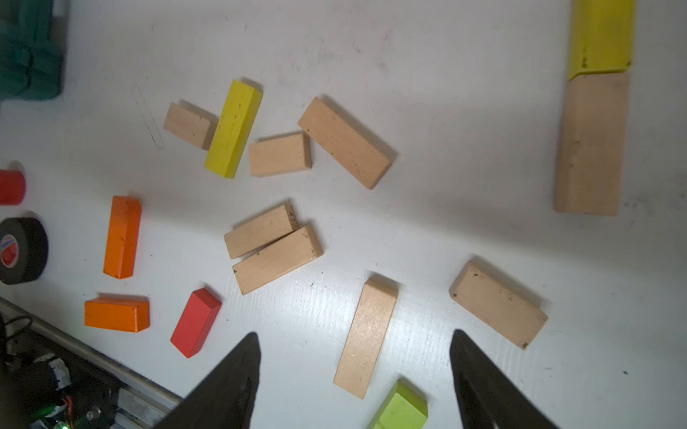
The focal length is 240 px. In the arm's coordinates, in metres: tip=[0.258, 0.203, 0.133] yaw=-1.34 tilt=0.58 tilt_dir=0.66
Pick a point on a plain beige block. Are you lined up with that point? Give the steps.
Plain beige block: at (375, 304)
Spot straight below the gripper: (384, 280)
Gap right in the image ≈ -0.006 m
Gap up in the image ≈ -0.017 m
Image right, in the arm's axes = (cos(yaw), sin(yaw)) = (cos(-1.34), sin(-1.34)) = (0.229, -0.973)
Image up, in the arm's axes = (-sin(yaw), cos(yaw)) = (0.973, 0.229)
Move = gap right * image right + gap up * image up = -0.006 * (0.229, -0.973) + (-0.017) * (0.973, 0.229) = (-0.018, 0.002) m
New position = tip + move = (0.258, 0.203) + (-0.018, 0.002) = (0.240, 0.205) m
Distance to move = sqrt((-0.018)^2 + 0.002^2) = 0.018 m
Lined up (within 0.02 m)? 0.018 < 0.02, so yes
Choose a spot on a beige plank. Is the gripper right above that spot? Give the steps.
Beige plank: at (356, 154)
Spot straight below the gripper: (384, 280)
Gap right in the image ≈ -0.022 m
Gap up in the image ≈ 0.104 m
Image right, in the arm's axes = (cos(yaw), sin(yaw)) = (cos(-1.34), sin(-1.34)) = (0.229, -0.973)
Image up, in the arm's axes = (-sin(yaw), cos(yaw)) = (0.973, 0.229)
Move = gap right * image right + gap up * image up = -0.022 * (0.229, -0.973) + 0.104 * (0.973, 0.229) = (0.096, 0.045) m
New position = tip + move = (0.258, 0.203) + (0.096, 0.045) = (0.354, 0.248) m
Distance to move = sqrt(0.096^2 + 0.045^2) = 0.106 m
Lined up (within 0.02 m)? 0.106 >= 0.02, so no
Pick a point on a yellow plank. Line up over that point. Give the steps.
Yellow plank: at (244, 97)
Spot straight below the gripper: (384, 280)
Gap right in the image ≈ -0.137 m
Gap up in the image ≈ 0.164 m
Image right, in the arm's axes = (cos(yaw), sin(yaw)) = (cos(-1.34), sin(-1.34)) = (0.229, -0.973)
Image up, in the arm's axes = (-sin(yaw), cos(yaw)) = (0.973, 0.229)
Move = gap right * image right + gap up * image up = -0.137 * (0.229, -0.973) + 0.164 * (0.973, 0.229) = (0.128, 0.171) m
New position = tip + move = (0.258, 0.203) + (0.128, 0.171) = (0.386, 0.374) m
Distance to move = sqrt(0.128^2 + 0.171^2) = 0.214 m
Lined up before moving (within 0.02 m)? 0.214 >= 0.02, so no
